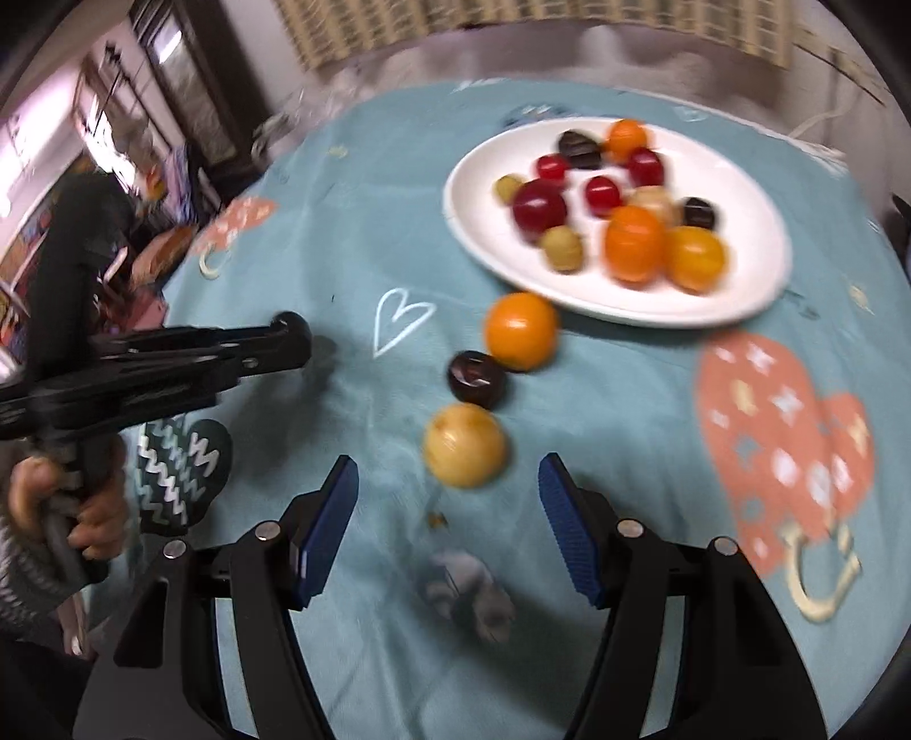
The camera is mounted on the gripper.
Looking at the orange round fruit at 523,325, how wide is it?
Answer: ~3.6 cm
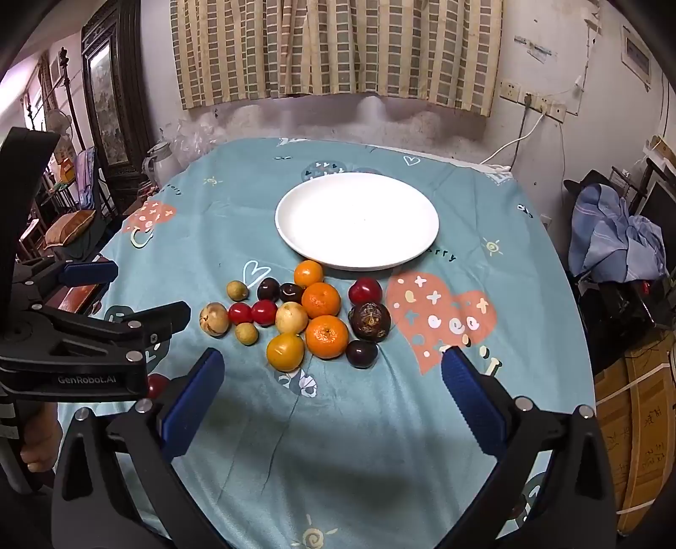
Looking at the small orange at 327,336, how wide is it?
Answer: ~4.3 cm
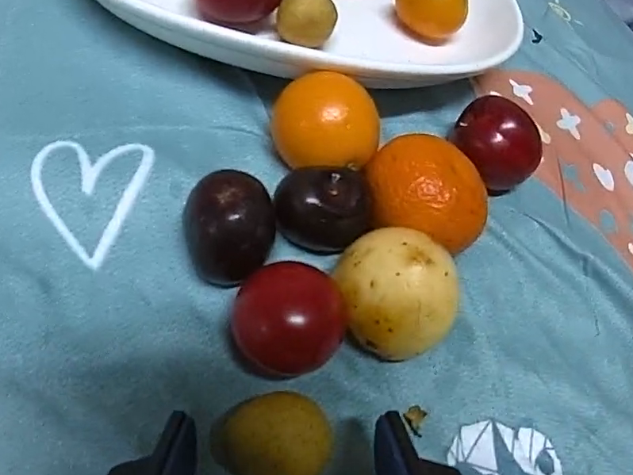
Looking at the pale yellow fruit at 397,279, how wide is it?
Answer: ~3.3 cm
